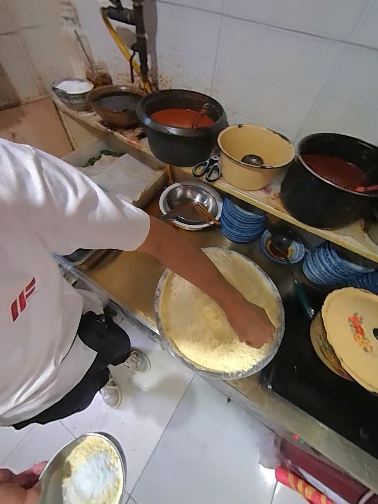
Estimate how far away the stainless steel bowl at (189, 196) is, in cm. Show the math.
Endpoints: (159, 205), (222, 205)
Real size ≈ 27.3 cm
Apparent size = 222 - 159 = 63 px
Focal length ≈ 190 px
Depth = focal length × real size / apparent size = 190 × 27.3 / 63 = 82.3 cm
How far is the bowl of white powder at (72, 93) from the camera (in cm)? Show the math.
Endpoints: (51, 88), (93, 88)
Real size ≈ 15.9 cm
Apparent size = 93 - 51 = 42 px
Depth = focal length × real size / apparent size = 190 × 15.9 / 42 = 71.9 cm
